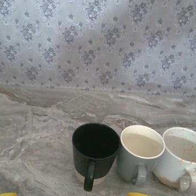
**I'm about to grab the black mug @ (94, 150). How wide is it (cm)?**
Around 7.8 cm.

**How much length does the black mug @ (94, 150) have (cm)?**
Around 12.0 cm.

